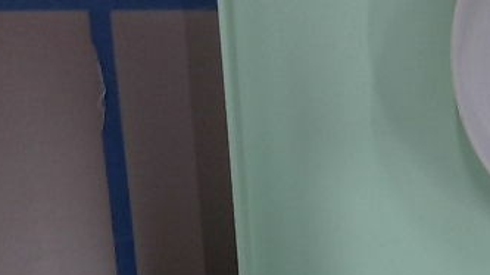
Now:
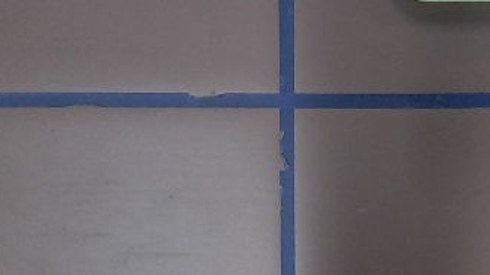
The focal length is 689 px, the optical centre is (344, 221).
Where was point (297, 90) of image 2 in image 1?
out of view
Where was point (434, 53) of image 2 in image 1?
out of view
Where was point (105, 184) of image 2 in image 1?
out of view
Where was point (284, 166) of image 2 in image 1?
out of view
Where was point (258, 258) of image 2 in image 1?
out of view
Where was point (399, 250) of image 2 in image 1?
out of view
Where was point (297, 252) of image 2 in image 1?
out of view
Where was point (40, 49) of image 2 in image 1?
out of view
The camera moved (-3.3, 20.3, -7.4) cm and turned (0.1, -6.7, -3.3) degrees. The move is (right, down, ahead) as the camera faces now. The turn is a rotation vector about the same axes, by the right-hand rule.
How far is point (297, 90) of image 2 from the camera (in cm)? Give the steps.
Same point in image 1: out of view, so can't triangulate
Depth by eye ≈ 45.6 cm
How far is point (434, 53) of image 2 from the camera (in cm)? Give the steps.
Same point in image 1: out of view, so can't triangulate
Depth by eye ≈ 45.4 cm
